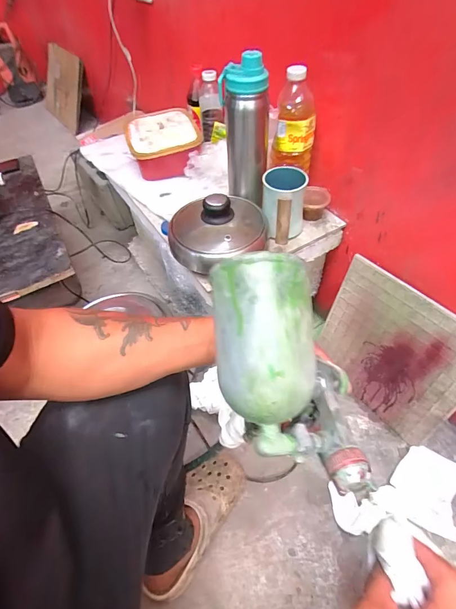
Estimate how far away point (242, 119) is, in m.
0.59
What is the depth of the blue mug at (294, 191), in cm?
65.3
